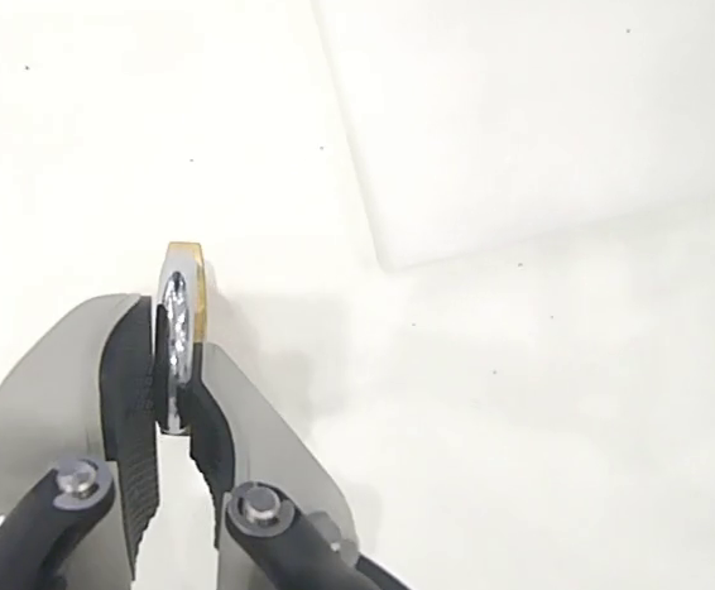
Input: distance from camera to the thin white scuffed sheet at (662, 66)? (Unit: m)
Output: 0.193 m
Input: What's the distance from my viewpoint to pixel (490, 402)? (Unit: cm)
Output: 18.2 cm
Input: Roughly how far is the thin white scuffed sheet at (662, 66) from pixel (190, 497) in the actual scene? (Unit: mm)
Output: 176 mm
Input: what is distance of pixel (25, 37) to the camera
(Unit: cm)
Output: 15.3 cm
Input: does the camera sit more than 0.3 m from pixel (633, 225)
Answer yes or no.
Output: No
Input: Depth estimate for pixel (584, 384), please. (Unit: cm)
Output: 18.8 cm
